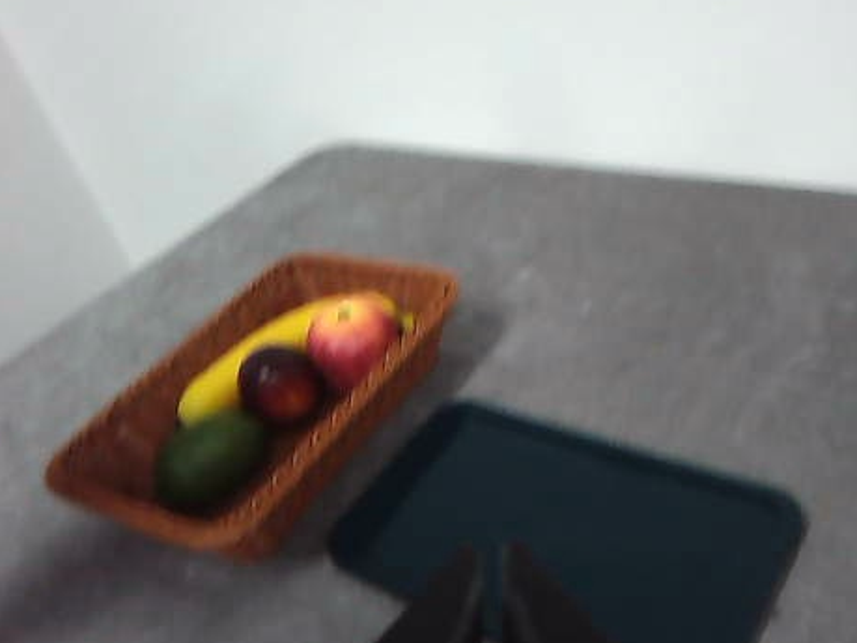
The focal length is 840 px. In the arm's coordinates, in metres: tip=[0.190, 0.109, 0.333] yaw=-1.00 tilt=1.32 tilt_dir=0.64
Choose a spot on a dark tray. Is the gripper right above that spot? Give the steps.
Dark tray: pixel (622, 542)
Going straight down, the gripper lands: below the image
Gap right in the image ~ 0.011 m
Gap up in the image ~ 0.265 m
Image right, in the arm's axes = (cos(yaw), sin(yaw)) = (cos(-1.00), sin(-1.00)) = (0.540, -0.841)
Image up, in the arm's axes = (-sin(yaw), cos(yaw)) = (0.841, 0.540)
Move = gap right * image right + gap up * image up = 0.011 * (0.540, -0.841) + 0.265 * (0.841, 0.540) = (0.229, 0.134) m
Target = tip + move = (0.190, 0.109) + (0.229, 0.134) = (0.419, 0.243) m
Length of the move = sqrt(0.229**2 + 0.134**2) = 0.265 m
Lined up (within 0.02 m)? 0.265 >= 0.02, so no
